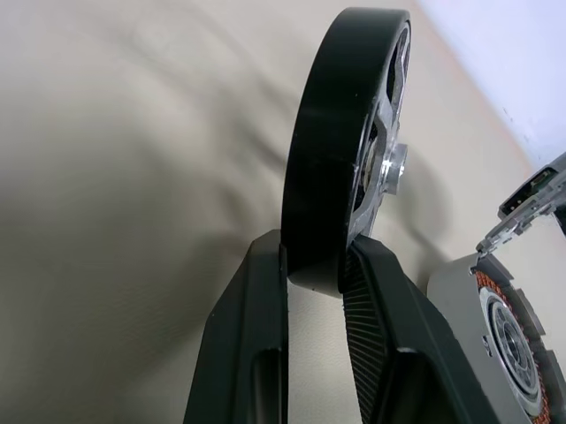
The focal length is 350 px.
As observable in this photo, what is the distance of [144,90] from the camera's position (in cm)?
11.2

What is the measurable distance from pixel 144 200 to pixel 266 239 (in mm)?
38

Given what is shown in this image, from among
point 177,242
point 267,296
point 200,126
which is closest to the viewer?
point 267,296

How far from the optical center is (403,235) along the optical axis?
0.196 meters

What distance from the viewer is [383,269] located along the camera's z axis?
0.073 metres

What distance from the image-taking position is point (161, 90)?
116mm

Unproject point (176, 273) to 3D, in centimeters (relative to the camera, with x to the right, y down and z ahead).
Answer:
(-2.9, 1.7, 9.5)

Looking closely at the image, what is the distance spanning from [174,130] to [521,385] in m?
0.178

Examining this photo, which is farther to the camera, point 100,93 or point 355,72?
point 100,93

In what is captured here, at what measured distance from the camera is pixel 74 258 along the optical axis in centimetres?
8.1

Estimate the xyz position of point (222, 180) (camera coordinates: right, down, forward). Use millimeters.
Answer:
(-21, -11, 119)

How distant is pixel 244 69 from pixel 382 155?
0.255 ft

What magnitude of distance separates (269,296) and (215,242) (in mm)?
46

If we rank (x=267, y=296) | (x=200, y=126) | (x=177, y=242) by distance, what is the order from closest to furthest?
(x=267, y=296) < (x=177, y=242) < (x=200, y=126)

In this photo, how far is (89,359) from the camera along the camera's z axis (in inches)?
2.94

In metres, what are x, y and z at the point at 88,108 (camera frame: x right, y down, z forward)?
(-0.054, -0.029, 0.096)

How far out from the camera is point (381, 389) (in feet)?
0.206

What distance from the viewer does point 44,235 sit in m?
0.079

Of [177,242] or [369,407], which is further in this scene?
[177,242]

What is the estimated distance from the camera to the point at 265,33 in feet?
0.591

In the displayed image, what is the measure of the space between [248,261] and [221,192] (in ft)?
0.153

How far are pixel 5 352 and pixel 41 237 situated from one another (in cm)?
2.5

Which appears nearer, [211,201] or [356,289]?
[356,289]
